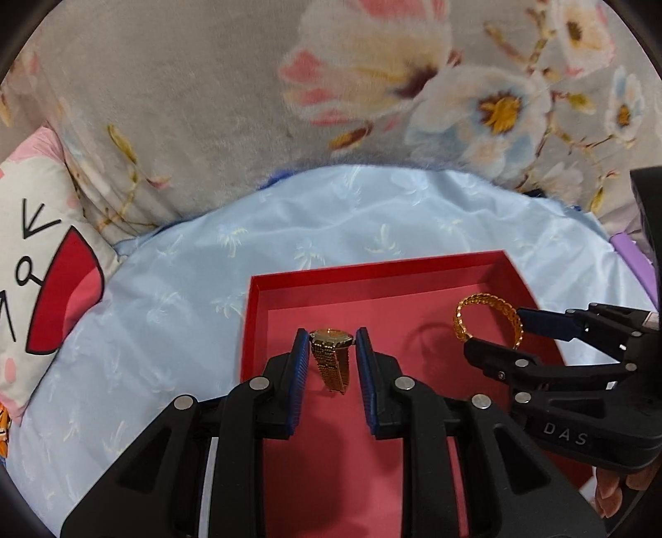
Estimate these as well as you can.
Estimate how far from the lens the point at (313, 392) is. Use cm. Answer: Approximately 18.2 centimeters.
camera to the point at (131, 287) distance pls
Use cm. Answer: Approximately 24.1 centimeters.
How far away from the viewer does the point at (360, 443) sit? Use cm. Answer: Approximately 15.3 centimeters.
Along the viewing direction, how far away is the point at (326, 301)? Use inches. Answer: Approximately 9.1 inches.
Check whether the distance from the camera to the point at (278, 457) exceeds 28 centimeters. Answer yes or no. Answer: No.
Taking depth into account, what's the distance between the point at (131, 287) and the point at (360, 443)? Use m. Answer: Approximately 0.299 meters.
